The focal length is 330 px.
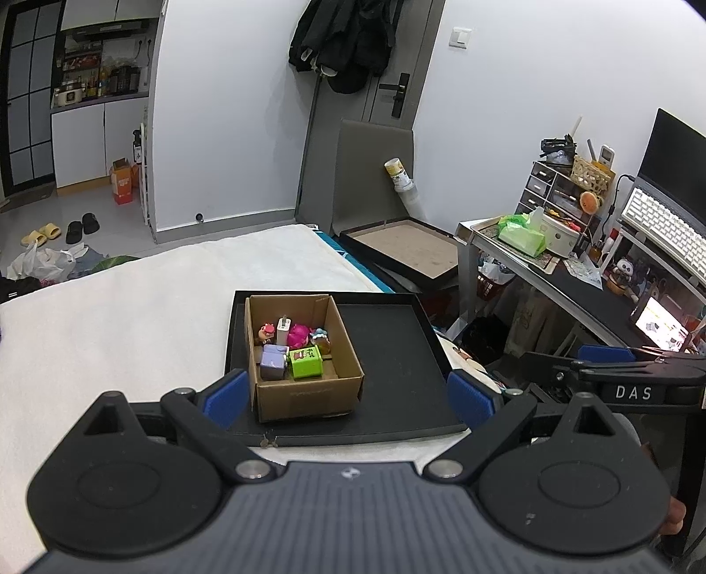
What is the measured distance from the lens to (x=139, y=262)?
725 mm

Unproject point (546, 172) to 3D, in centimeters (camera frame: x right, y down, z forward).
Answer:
(55.5, -34.4, 75.6)

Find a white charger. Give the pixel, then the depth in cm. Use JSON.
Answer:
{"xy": [283, 329], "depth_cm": 56.9}

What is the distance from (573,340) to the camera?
76.1 centimetres

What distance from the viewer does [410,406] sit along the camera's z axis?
55.3 cm

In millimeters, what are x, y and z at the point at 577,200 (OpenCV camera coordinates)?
(619, -257, 708)

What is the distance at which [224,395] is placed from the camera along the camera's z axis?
0.366 feet

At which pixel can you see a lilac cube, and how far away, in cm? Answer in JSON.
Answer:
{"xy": [274, 362], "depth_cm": 51.1}

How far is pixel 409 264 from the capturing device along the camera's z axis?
38.84 inches

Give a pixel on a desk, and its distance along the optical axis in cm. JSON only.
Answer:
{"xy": [552, 283], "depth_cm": 55.4}

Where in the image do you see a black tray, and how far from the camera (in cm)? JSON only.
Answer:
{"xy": [397, 353], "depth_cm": 65.6}

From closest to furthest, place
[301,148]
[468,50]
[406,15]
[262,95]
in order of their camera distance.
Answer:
[468,50] < [406,15] < [262,95] < [301,148]

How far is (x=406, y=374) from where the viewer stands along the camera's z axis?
0.615 m

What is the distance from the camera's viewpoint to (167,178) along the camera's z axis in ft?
4.809

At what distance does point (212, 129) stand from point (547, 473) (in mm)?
1835

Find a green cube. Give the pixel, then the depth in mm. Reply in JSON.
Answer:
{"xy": [306, 362], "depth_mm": 523}

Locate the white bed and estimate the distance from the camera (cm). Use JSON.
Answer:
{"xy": [110, 318], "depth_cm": 56.1}

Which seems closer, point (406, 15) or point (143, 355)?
point (143, 355)

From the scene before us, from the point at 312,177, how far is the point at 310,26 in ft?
3.011

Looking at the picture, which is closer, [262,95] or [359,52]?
[359,52]

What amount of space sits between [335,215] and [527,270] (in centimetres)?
71.5

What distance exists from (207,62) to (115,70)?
163.5cm

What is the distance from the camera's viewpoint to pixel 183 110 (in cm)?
129.6
